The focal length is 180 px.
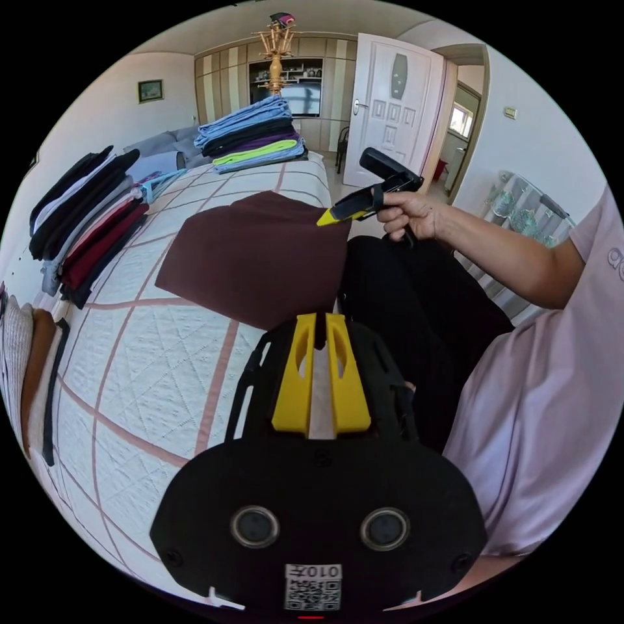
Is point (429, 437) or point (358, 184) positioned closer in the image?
point (429, 437)

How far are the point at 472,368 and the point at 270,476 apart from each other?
32.3 centimetres

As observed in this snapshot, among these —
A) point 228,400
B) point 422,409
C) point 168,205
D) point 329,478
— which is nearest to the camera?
point 329,478

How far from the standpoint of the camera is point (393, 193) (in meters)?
0.22

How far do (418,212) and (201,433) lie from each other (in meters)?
0.41

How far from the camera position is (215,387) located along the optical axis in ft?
0.58

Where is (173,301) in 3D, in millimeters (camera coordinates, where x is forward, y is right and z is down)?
(231, -215, -28)

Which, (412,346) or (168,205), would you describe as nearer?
(412,346)

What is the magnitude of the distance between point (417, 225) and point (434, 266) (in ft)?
0.42

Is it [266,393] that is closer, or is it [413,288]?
[266,393]

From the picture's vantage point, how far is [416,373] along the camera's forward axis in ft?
0.78

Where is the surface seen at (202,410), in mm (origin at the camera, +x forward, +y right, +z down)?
(161, -120, 99)

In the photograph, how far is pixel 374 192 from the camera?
211 mm

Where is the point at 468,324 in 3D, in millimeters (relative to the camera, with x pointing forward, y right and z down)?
(266, 290, 9)

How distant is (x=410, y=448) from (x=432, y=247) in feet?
1.48

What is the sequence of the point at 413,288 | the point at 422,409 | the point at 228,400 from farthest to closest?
the point at 413,288, the point at 422,409, the point at 228,400

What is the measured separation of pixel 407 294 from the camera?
0.30m

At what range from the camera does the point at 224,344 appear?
204mm

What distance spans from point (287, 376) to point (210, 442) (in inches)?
5.98

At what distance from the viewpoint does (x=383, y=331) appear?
0.28m

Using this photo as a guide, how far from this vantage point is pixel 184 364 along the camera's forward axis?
0.18 meters

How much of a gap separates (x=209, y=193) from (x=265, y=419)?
0.69m

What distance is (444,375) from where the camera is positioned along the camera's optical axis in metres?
0.23
